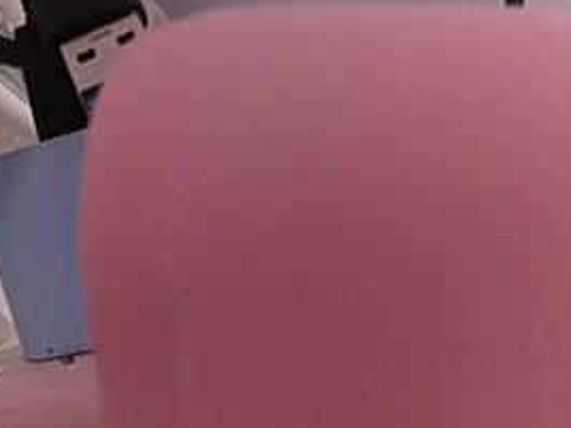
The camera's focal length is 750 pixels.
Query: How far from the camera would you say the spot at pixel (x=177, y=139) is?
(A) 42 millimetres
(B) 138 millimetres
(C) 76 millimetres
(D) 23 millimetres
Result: A
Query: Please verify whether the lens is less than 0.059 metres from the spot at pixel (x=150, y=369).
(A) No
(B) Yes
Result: B
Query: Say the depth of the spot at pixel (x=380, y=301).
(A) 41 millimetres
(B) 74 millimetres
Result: A
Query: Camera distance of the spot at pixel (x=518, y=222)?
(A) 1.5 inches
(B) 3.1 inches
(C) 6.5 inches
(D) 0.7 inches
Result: A
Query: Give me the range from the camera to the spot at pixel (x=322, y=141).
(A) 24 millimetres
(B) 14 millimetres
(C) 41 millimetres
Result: C
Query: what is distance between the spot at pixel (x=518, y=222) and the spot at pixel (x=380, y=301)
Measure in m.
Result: 0.009 metres
